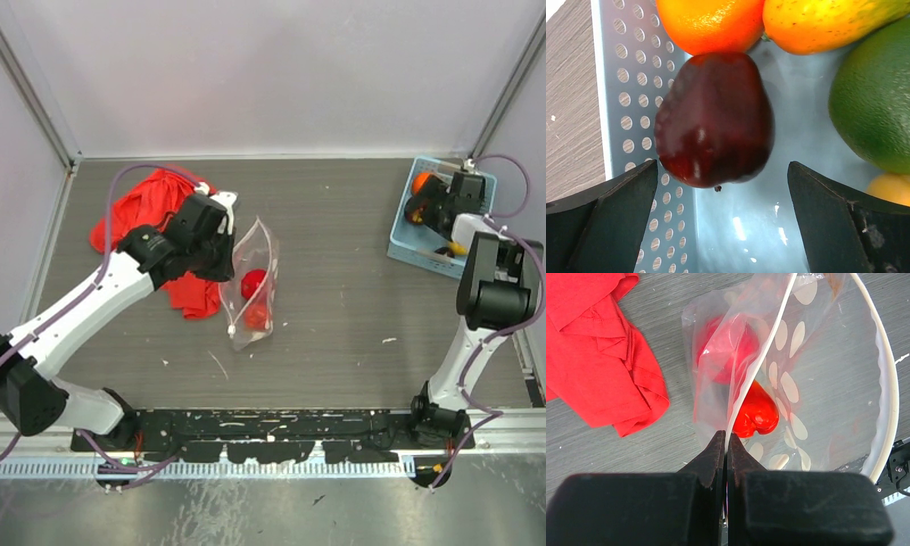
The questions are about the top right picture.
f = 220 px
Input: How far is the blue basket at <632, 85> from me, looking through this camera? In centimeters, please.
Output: Relative to the camera, the blue basket at <632, 85> sits at a depth of 14.2 centimeters.
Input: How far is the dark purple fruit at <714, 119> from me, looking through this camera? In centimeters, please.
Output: Relative to the camera, the dark purple fruit at <714, 119> sits at a depth of 11.6 centimeters.
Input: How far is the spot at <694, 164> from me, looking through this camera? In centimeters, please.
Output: Relative to the camera, the spot at <694, 164> sits at a depth of 12.0 centimeters.
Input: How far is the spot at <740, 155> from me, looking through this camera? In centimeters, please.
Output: Relative to the camera, the spot at <740, 155> sits at a depth of 12.1 centimeters.
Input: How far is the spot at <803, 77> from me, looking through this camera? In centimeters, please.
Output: Relative to the camera, the spot at <803, 77> sits at a depth of 15.8 centimeters.
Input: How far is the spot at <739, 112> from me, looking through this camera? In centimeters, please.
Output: Relative to the camera, the spot at <739, 112> sits at a depth of 11.9 centimeters.
